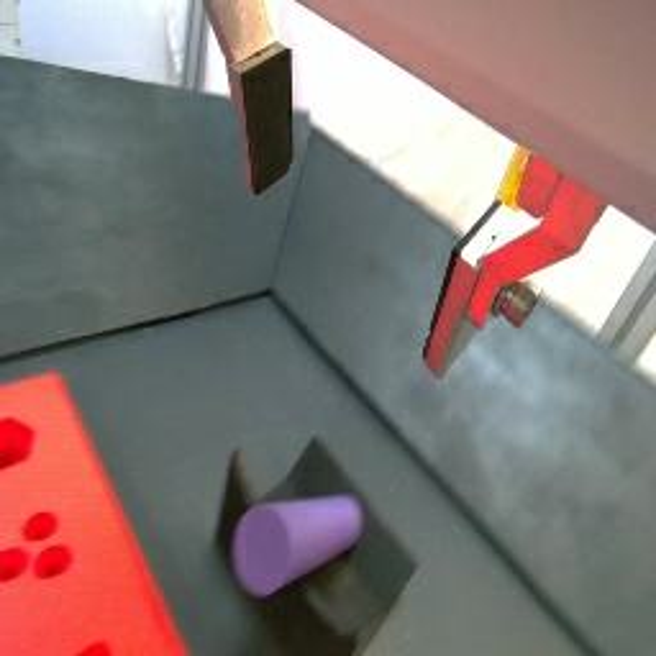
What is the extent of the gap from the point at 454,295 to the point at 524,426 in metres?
0.377

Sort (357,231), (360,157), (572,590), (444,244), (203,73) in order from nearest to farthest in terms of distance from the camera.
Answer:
(572,590)
(444,244)
(357,231)
(360,157)
(203,73)

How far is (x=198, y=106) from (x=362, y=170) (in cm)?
23.5

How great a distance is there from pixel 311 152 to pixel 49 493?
504mm

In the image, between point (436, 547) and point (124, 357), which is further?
point (124, 357)

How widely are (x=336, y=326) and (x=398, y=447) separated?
0.139 meters

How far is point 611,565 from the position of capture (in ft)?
1.210

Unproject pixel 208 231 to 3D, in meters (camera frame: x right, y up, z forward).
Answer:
(-0.140, 0.093, 0.502)

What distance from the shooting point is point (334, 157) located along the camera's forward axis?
613 mm

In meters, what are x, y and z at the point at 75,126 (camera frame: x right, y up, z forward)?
(-0.249, 0.156, 0.404)

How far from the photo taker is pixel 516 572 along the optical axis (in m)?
0.391

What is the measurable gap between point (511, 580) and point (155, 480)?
1.103 feet

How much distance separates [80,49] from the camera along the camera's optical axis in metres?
0.831

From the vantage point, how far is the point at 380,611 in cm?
31.2

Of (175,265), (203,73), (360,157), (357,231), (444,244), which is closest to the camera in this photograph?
(175,265)

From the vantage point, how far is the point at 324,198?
1.945 feet

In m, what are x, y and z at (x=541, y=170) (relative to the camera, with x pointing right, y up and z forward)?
(0.048, 0.026, 0.086)

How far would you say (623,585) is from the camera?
0.362 metres

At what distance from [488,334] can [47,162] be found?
1.585 ft

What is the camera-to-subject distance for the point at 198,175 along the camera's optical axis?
19.58 inches

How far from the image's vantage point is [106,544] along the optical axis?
0.235 m

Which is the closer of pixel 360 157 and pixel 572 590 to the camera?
pixel 572 590

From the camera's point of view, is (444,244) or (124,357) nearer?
(124,357)
